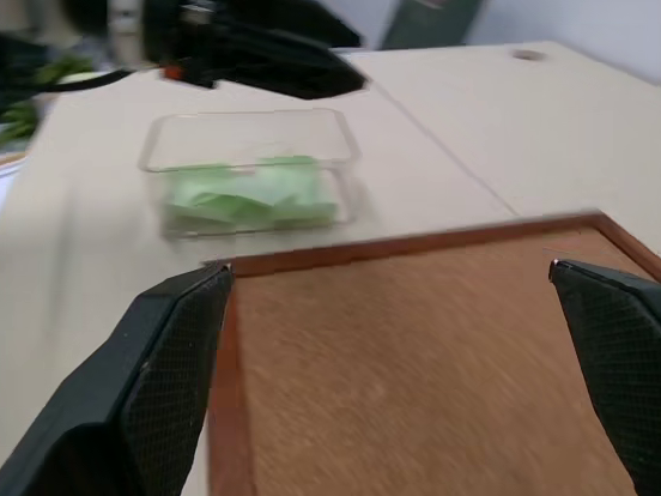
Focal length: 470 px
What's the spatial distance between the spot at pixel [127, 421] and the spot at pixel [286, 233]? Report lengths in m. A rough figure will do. Approximately 0.28 m
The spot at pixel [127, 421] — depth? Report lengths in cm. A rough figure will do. Approximately 6 cm
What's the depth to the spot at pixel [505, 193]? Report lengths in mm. Approximately 387 mm
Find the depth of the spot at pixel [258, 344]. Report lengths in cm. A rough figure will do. Approximately 24 cm
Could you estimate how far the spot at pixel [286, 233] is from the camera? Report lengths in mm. Approximately 340 mm
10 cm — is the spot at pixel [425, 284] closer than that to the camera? No
